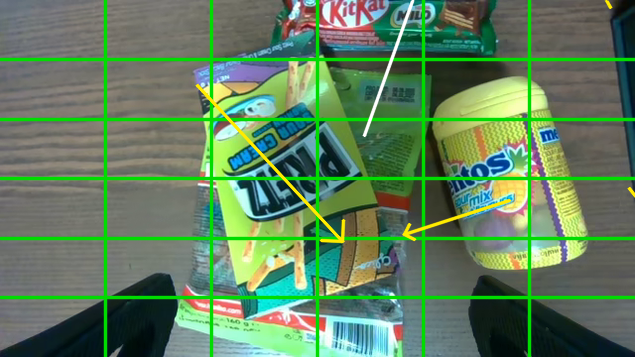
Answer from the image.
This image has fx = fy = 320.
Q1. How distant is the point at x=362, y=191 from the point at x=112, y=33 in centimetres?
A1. 22.0 centimeters

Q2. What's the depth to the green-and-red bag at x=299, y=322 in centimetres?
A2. 18.2 centimeters

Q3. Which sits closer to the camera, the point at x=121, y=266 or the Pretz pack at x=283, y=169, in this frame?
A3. the Pretz pack at x=283, y=169

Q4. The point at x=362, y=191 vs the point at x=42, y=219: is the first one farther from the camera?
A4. no

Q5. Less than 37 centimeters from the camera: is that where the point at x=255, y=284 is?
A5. yes

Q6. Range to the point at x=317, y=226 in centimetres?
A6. 16.2 centimeters

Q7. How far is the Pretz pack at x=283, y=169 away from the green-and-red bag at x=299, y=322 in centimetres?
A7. 8.7 centimeters

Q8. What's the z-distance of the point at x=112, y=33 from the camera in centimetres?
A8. 23.4 centimeters

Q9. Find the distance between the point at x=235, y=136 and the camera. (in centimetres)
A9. 18.2 centimeters

